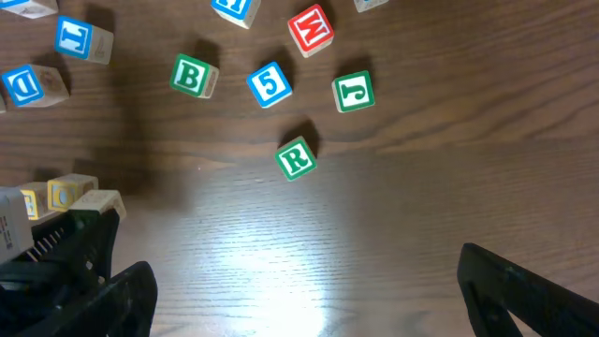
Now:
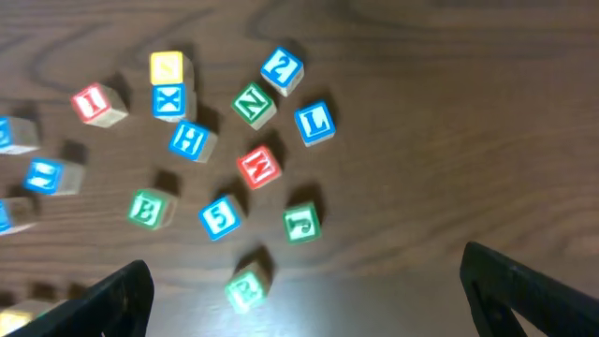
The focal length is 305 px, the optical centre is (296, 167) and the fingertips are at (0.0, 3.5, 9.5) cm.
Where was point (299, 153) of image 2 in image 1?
[349, 19]
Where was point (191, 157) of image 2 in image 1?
[237, 17]
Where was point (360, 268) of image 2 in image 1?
[406, 143]
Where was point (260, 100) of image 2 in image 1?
out of view
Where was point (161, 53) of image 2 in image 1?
out of view
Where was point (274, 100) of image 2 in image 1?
out of view
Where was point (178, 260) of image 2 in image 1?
[221, 135]
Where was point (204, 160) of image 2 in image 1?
[248, 25]
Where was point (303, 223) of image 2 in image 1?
[357, 89]
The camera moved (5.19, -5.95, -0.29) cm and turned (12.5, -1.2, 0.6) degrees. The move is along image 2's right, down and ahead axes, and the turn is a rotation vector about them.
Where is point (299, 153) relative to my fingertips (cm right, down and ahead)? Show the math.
Same point in image 1: (349, 19)
Lens distortion: small
Without the rotation = (349, 19) rotated by (-12.5, 1.2, -0.6) degrees = (350, 94)
Parallax in y = 94 - 153 = -59 px
Pixels from centre = 94 - 167 = -73 px
Depth = (focal length * move down - pixels from centre * move ahead) / parallax = (305 * (-5.95) - (-73) * (-0.29)) / (-59) = (-1814.75 - 21.17) / (-59) = -1835.92 / (-59) = 31.1 cm
Right of the camera = (x - centre x) * depth / focal length = (299 - 296) * 31.1 / 305 = 0.3 cm
Down from the camera = (y - centre y) * depth / focal length = (153 - 167) * 31.1 / 305 = -1.4 cm
From the fingertips = (right, down, depth) - fingertips = (0.3, -1.4, 31.1) - (0.0, 3.5, 9.5) = (0.3, -4.9, 21.6) cm
Between the fingers? no
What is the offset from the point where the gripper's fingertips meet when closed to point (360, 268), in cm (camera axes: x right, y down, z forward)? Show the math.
Same point in image 1: (406, 143)
Lens distortion: small
Without the rotation = (406, 143) rotated by (-12.5, 1.2, -0.6) degrees = (414, 209)
Parallax in y = 209 - 268 = -59 px
Pixels from centre = 209 - 167 = 42 px
Depth = (focal length * move down - pixels from centre * move ahead) / parallax = (305 * (-5.95) - 42 * (-0.29)) / (-59) = (-1814.75 - (-12.18)) / (-59) = -1802.57 / (-59) = 30.6 cm
Right of the camera = (x - centre x) * depth / focal length = (360 - 296) * 30.6 / 305 = 6.4 cm
Down from the camera = (y - centre y) * depth / focal length = (268 - 167) * 30.6 / 305 = 10.1 cm
From the fingertips = (right, down, depth) - fingertips = (6.4, 10.1, 30.6) - (0.0, 3.5, 9.5) = (6.4, 6.6, 21.1) cm
Between the fingers? no
